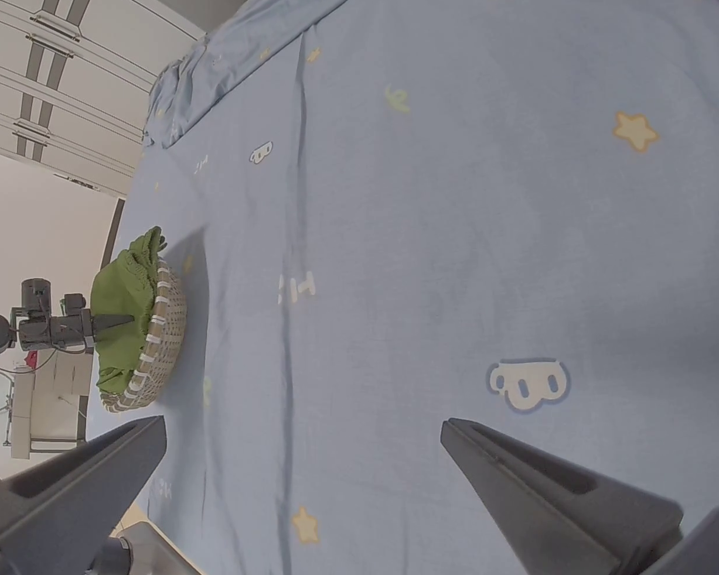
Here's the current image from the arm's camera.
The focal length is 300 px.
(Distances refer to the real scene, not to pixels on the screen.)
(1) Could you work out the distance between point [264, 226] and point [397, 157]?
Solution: 18.9 cm
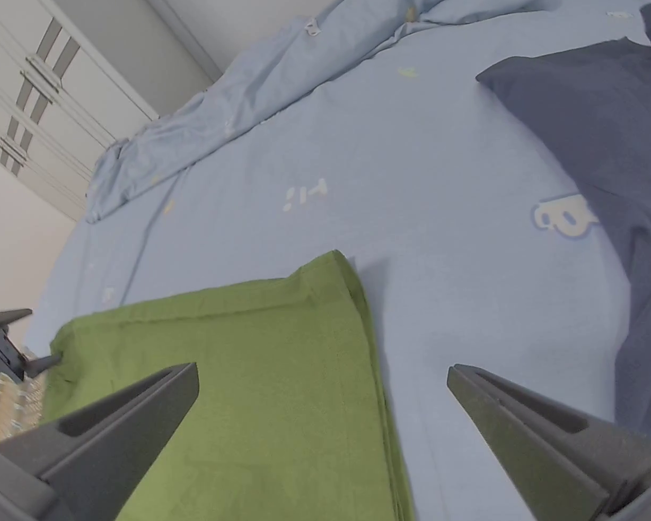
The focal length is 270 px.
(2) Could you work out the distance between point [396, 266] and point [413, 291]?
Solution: 2.3 cm
